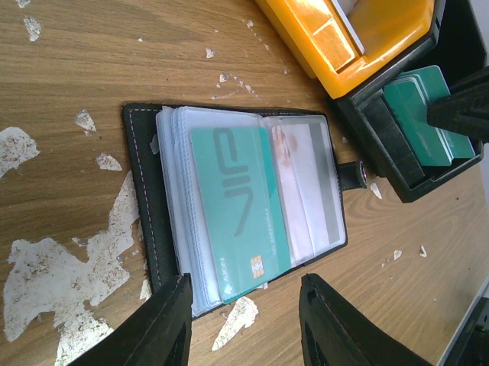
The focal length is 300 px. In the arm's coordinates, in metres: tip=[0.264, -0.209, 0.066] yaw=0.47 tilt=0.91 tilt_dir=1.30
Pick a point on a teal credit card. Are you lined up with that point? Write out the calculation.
Teal credit card: at (233, 156)
Spot straight below the gripper: (164, 277)
Error right in the picture ≈ 0.029 m
Error up in the picture ≈ 0.059 m
Picture right, in the arm's axes = (cos(yaw), sin(yaw)) = (cos(0.47), sin(0.47)) = (0.892, 0.453)
Picture up, in the arm's axes = (-sin(yaw), cos(yaw)) = (-0.453, 0.892)
Move = error right × picture right + error up × picture up = 0.029 × (0.892, 0.453) + 0.059 × (-0.453, 0.892) = (-0.001, 0.066) m
Target = tip + move = (0.264, -0.209) + (-0.001, 0.066) = (0.263, -0.143) m
Length of the move = √((-0.001)² + 0.066²) = 0.066 m
Lined up (within 0.02 m)? 0.066 ≥ 0.02, so no
